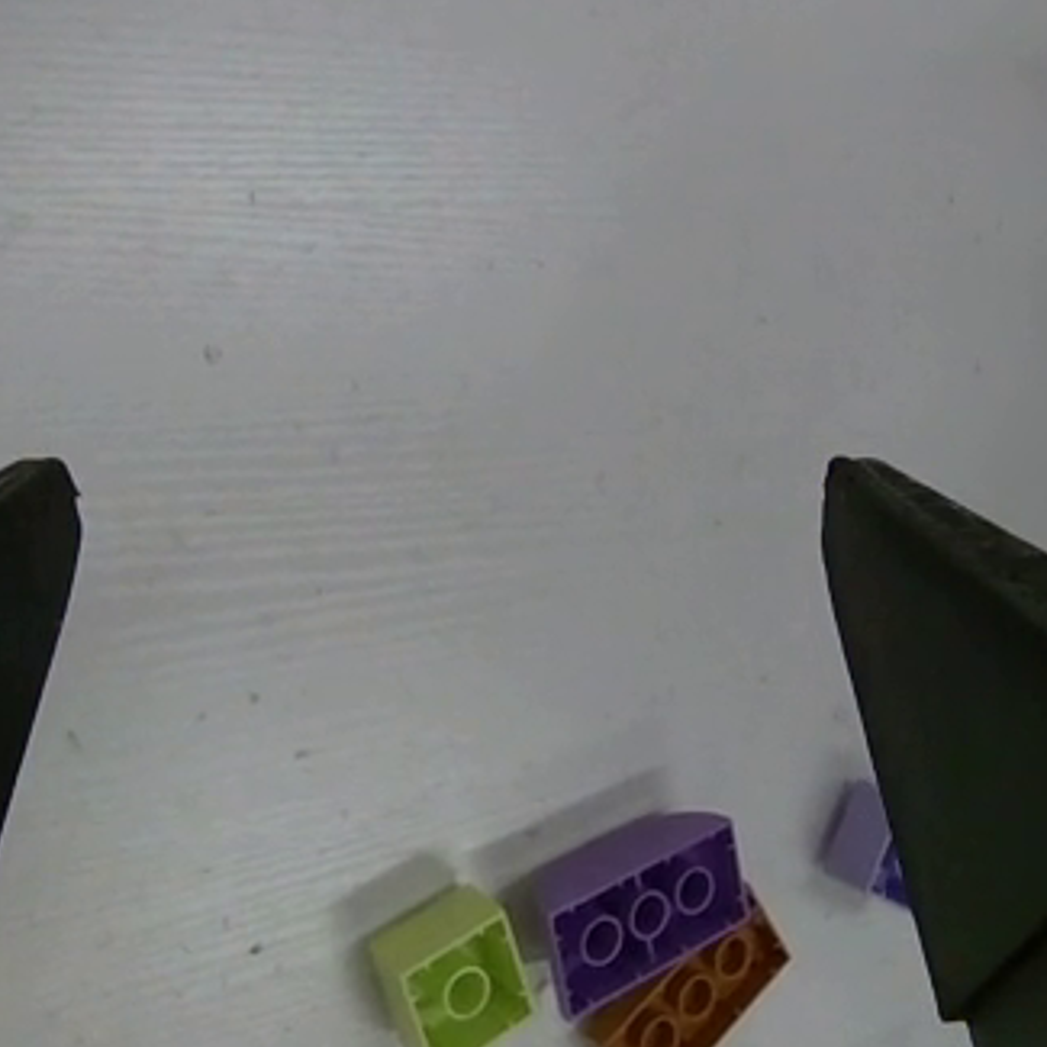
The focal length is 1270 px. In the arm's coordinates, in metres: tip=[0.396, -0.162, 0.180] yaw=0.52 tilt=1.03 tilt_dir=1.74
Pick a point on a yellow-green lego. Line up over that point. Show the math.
Yellow-green lego: pixel (449, 961)
Spot straight below the gripper: (118, 453)
Offset right in the picture ≈ 0.080 m
Offset up in the picture ≈ -0.130 m
Picture right, in the arm's axes = (cos(yaw), sin(yaw)) = (cos(0.52), sin(0.52)) = (0.868, 0.497)
Picture up, in the arm's axes = (-sin(yaw), cos(yaw)) = (-0.497, 0.868)
Move = offset right · picture right + offset up · picture up = 0.080 · (0.868, 0.497) + (-0.130) · (-0.497, 0.868) = (0.134, -0.073) m
Target = tip + move = (0.396, -0.162) + (0.134, -0.073) = (0.530, -0.235) m
Distance to move = √(0.134² + (-0.073)²) = 0.153 m
Lined up before moving (within 0.02 m)? 0.153 ≥ 0.02, so no
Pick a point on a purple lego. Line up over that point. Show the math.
Purple lego: pixel (655, 887)
Spot straight below the gripper: (118, 453)
Offset right in the picture ≈ 0.144 m
Offset up in the picture ≈ -0.124 m
Picture right, in the arm's axes = (cos(yaw), sin(yaw)) = (cos(0.52), sin(0.52)) = (0.868, 0.497)
Picture up, in the arm's axes = (-sin(yaw), cos(yaw)) = (-0.497, 0.868)
Move = offset right · picture right + offset up · picture up = 0.144 · (0.868, 0.497) + (-0.124) · (-0.497, 0.868) = (0.187, -0.036) m
Target = tip + move = (0.396, -0.162) + (0.187, -0.036) = (0.583, -0.198) m
Distance to move = √(0.187² + (-0.036)²) = 0.190 m
Lined up before moving (within 0.02 m)? 0.190 ≥ 0.02, so no
